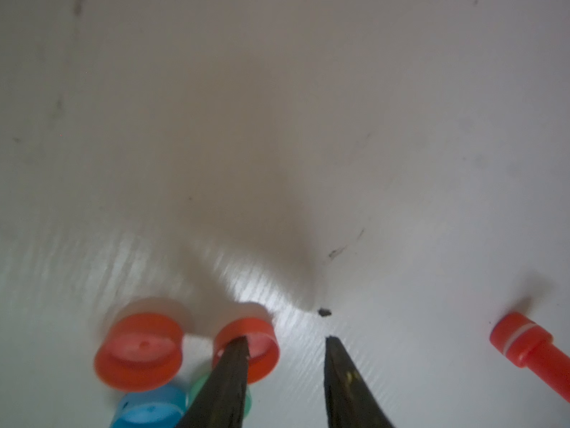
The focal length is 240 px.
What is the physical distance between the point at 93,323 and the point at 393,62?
122mm

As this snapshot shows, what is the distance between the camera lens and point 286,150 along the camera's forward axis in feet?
0.243

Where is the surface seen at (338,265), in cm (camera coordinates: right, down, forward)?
(2.1, 1.9, 9.6)

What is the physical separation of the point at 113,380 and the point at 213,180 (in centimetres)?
7.3

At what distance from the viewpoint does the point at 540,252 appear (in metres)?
0.132

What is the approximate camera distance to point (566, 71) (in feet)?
0.297

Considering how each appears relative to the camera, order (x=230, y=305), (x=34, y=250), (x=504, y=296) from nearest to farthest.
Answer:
(x=34, y=250), (x=230, y=305), (x=504, y=296)

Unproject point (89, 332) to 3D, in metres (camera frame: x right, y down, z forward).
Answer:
(-0.064, 0.036, 0.079)

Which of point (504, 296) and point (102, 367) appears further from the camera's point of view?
point (504, 296)

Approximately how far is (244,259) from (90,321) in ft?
0.172

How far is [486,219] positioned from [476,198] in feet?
0.048

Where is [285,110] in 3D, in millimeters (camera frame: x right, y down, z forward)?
(0, -28, 70)

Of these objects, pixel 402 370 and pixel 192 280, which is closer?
pixel 192 280

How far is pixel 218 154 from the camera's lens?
0.228 feet

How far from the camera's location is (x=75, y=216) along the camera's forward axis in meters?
0.066

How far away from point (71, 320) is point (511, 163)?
6.82 inches

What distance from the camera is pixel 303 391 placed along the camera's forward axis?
120 millimetres

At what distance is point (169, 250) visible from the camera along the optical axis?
0.076 metres

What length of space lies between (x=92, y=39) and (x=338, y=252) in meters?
0.091

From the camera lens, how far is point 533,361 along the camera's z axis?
0.135m

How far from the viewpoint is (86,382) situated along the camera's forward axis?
0.283 ft

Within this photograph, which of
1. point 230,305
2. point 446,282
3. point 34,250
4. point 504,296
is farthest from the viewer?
point 504,296
